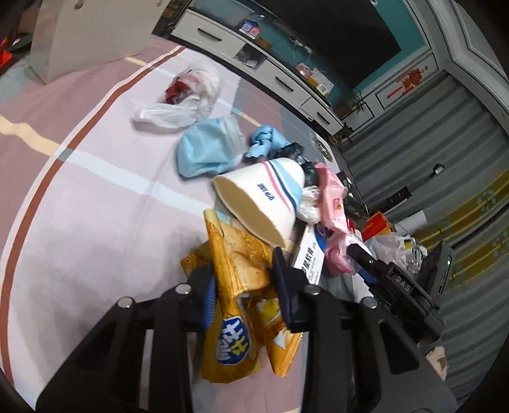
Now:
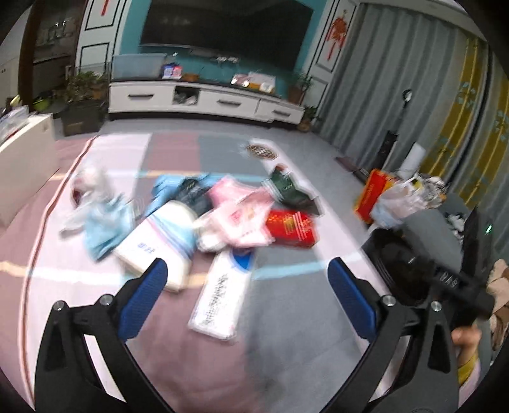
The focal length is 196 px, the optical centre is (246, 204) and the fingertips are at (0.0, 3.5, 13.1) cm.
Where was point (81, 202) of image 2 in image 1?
[180, 102]
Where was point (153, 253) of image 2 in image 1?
[272, 200]
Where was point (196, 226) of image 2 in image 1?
[306, 194]
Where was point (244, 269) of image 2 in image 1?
[322, 249]
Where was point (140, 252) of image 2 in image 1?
[261, 193]
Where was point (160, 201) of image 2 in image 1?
[267, 150]
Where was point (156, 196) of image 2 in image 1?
[259, 143]
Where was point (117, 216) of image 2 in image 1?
[240, 142]
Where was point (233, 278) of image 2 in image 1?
[316, 252]
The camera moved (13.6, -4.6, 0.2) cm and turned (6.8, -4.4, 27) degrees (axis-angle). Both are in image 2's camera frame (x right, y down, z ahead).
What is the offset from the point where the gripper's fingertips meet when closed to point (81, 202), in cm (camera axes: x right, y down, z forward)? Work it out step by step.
In image 1: (180, 102)
Lens distortion: too large to triangulate
Estimated depth ≈ 19.9 cm
Right of the camera ≈ -22.9 cm
Down from the camera ≈ -0.3 cm
Offset = (right, down, depth) − fingertips = (-22.9, -0.3, 19.9) − (0.0, 3.5, 13.1) = (-22.9, -3.8, 6.8) cm
Between the fingers? no
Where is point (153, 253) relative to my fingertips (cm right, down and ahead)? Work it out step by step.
In image 1: (272, 200)
Lens distortion: too large to triangulate
Estimated depth ≈ 18.1 cm
Right of the camera ≈ -9.6 cm
Down from the camera ≈ 5.0 cm
Offset = (right, down, depth) − fingertips = (-9.6, 5.0, 18.1) − (0.0, 3.5, 13.1) = (-9.6, 1.5, 5.0) cm
Between the fingers? no
